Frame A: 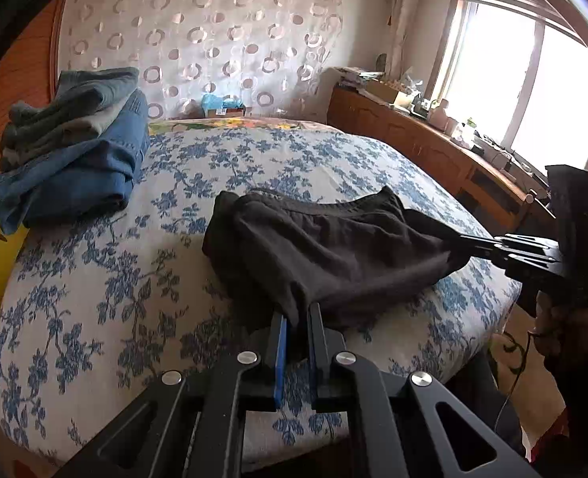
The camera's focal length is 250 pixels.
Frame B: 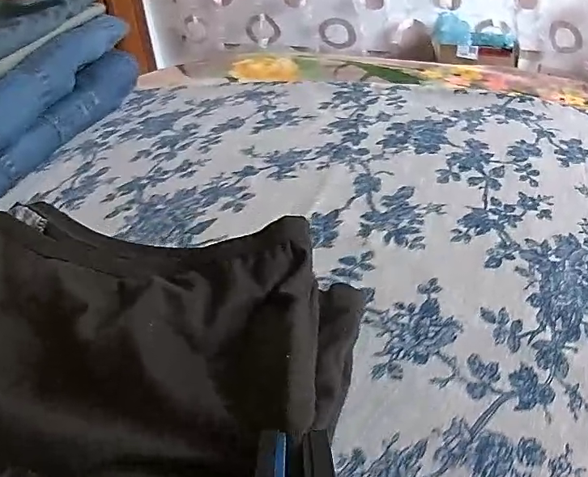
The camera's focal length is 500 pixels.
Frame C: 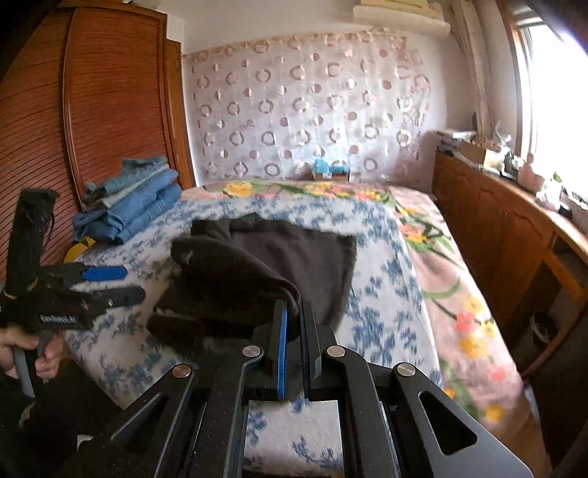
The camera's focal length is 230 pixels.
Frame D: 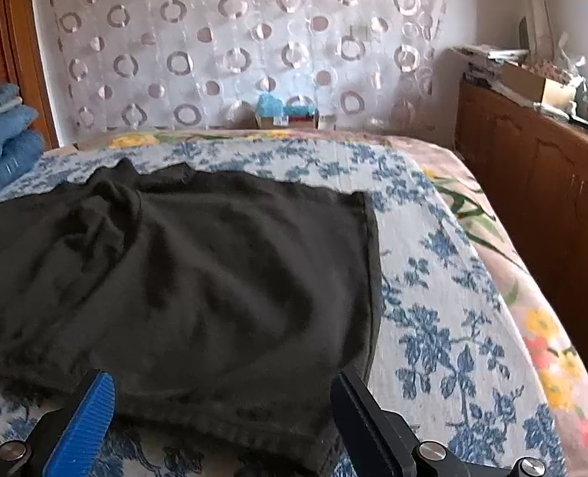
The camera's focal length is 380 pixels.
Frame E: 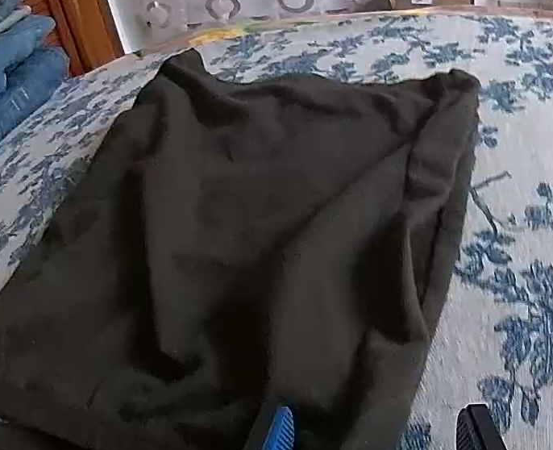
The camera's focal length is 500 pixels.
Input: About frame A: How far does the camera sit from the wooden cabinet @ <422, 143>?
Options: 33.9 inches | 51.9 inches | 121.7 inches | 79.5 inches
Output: 51.9 inches
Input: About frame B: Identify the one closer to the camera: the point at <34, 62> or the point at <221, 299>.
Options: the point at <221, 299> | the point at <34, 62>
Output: the point at <221, 299>
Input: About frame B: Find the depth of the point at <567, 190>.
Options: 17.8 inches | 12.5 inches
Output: 12.5 inches
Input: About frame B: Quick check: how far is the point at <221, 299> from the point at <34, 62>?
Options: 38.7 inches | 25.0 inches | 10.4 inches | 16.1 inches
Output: 16.1 inches
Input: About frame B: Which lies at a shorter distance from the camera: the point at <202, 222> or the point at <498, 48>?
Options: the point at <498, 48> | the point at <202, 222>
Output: the point at <202, 222>
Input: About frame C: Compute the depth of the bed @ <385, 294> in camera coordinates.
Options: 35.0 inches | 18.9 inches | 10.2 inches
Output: 10.2 inches
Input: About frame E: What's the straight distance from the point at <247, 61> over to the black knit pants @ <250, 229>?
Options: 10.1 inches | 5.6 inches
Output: 10.1 inches
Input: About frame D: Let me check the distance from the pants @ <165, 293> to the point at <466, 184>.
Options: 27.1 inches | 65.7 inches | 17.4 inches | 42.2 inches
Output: 42.2 inches
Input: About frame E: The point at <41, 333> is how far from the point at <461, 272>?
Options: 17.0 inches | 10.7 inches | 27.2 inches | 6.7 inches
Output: 6.7 inches
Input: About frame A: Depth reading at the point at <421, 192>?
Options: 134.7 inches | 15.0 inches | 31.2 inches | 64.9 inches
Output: 15.0 inches
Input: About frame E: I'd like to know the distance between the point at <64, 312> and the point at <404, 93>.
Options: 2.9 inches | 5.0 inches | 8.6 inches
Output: 8.6 inches
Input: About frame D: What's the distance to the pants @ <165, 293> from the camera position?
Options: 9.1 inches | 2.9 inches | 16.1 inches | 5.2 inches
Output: 9.1 inches
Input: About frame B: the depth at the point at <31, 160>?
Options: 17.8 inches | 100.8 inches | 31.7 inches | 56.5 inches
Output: 17.8 inches
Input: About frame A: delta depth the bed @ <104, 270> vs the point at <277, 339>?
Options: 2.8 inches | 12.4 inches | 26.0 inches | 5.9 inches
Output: 2.8 inches
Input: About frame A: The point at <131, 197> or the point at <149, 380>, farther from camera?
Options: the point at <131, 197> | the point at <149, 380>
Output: the point at <131, 197>
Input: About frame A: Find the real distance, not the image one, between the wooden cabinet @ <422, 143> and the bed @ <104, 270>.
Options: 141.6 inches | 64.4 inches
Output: 64.4 inches
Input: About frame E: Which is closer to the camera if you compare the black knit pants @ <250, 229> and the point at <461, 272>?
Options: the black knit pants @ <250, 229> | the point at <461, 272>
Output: the point at <461, 272>
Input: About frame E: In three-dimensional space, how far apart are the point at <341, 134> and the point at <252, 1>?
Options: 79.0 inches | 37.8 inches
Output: 79.0 inches
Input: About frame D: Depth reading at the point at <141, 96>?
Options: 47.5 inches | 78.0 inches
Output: 78.0 inches
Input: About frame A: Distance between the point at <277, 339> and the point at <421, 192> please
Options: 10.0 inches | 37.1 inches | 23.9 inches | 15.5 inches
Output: 15.5 inches
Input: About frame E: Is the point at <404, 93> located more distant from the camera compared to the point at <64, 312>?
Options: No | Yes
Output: Yes
